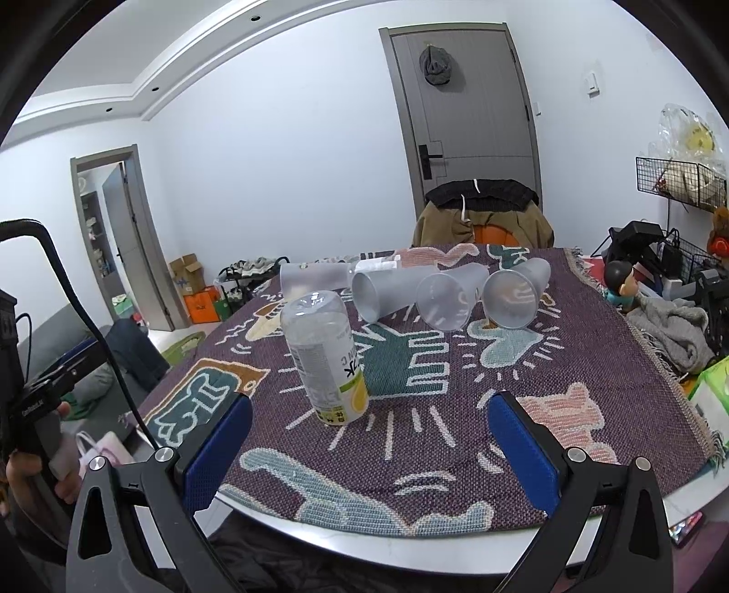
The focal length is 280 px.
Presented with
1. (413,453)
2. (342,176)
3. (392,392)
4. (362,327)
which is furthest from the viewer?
(342,176)

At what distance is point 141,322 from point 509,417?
407.0 centimetres

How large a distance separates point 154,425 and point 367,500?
0.326 metres

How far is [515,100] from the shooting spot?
4.080 feet

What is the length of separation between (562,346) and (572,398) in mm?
98

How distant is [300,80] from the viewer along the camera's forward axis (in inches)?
56.93

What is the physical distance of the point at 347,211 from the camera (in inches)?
74.85

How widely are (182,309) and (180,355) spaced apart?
700 millimetres

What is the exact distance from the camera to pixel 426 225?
1160 mm

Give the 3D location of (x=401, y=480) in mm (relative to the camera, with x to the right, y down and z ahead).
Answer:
(28, 143, 211)

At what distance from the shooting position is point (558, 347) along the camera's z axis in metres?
0.309

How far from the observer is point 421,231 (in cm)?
118.5

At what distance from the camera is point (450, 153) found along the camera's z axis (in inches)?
61.21

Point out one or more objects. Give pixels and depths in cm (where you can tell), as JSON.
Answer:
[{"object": "figurine", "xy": [622, 281]}, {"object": "woven cloth", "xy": [456, 411], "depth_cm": 26.9}, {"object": "green box", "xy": [711, 397]}, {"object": "grey cloth", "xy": [670, 333]}, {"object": "table", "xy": [410, 552], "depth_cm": 15.5}, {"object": "yellow label", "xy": [326, 358], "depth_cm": 24.7}]

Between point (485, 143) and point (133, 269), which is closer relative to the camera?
point (485, 143)

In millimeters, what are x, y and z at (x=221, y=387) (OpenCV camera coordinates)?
(-222, 110, 371)

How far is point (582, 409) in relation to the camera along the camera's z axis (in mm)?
219

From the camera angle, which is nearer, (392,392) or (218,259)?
(392,392)
